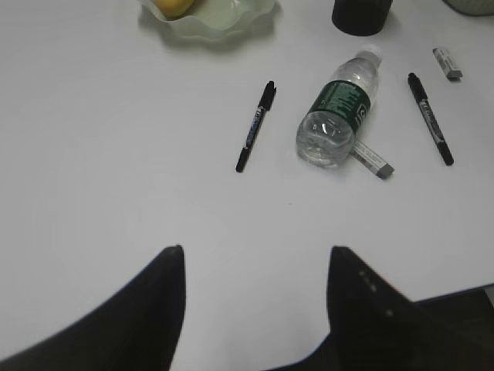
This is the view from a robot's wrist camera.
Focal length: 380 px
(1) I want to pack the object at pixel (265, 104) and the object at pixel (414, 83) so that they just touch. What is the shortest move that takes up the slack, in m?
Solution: 0.172 metres
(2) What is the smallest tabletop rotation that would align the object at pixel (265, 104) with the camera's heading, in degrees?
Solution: 16 degrees
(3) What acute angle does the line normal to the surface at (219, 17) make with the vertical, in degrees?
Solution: 1 degree
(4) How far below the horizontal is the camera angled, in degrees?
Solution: 58 degrees
